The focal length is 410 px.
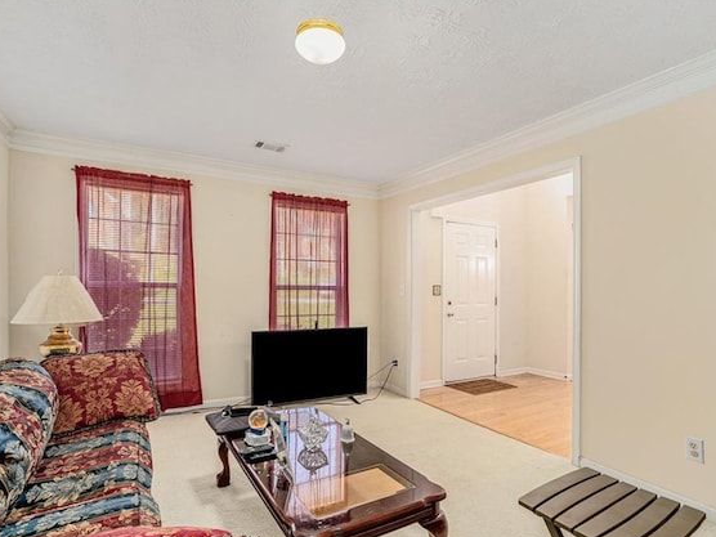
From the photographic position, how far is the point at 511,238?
19.8ft

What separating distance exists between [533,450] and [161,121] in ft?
12.6

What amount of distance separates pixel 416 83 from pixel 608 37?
3.34 ft

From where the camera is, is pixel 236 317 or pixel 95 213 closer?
pixel 95 213

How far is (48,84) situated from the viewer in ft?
8.45

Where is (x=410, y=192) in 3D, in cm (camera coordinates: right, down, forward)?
(60, -88, 475)

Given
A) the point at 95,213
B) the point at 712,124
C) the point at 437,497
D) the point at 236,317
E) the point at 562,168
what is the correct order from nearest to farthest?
1. the point at 437,497
2. the point at 712,124
3. the point at 562,168
4. the point at 95,213
5. the point at 236,317

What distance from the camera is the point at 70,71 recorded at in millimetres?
2418

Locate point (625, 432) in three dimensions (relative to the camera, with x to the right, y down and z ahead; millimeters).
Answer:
(1712, 1048, 2624)

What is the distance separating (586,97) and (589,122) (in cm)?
21

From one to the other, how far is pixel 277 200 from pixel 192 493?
2.92 m

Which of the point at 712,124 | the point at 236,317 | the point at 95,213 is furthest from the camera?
the point at 236,317

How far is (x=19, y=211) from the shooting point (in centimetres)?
343

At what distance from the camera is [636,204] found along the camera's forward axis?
2598mm

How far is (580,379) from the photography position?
2893 millimetres

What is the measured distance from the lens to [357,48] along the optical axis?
216 cm

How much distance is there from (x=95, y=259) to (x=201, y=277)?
91cm

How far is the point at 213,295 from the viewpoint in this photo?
417cm

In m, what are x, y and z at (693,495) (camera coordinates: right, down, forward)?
(1.88, 1.27, 2.30)

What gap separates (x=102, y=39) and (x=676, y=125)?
323 centimetres

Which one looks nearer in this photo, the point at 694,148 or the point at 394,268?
the point at 694,148

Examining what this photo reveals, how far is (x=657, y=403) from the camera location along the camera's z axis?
247 centimetres
